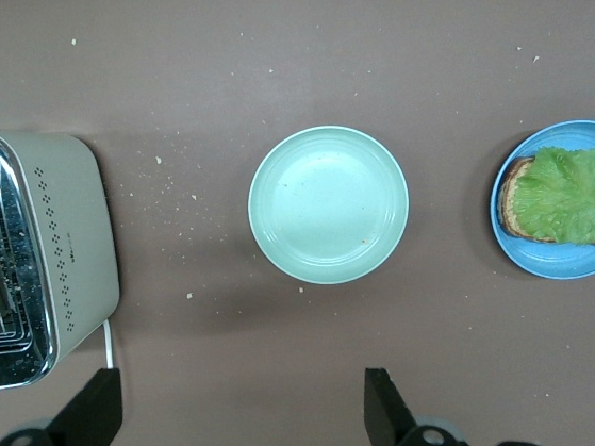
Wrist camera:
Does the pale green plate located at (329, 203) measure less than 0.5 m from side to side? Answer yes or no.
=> yes
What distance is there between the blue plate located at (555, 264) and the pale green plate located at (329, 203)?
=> About 0.306 m, straight-line.
